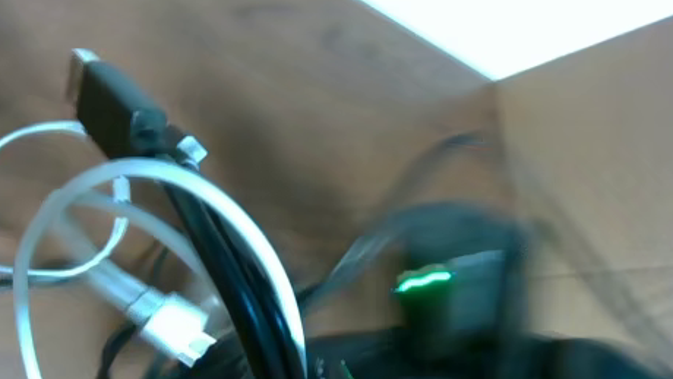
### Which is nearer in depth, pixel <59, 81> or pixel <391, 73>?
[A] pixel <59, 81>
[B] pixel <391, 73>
A

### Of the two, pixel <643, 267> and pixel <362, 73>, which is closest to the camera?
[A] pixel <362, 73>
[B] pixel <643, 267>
A

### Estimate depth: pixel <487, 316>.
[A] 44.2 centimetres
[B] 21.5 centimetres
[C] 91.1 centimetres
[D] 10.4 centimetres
B

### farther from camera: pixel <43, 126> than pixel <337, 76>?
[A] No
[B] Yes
A

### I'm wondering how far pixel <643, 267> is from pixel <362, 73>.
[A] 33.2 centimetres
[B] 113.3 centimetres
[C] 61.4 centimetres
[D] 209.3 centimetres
C

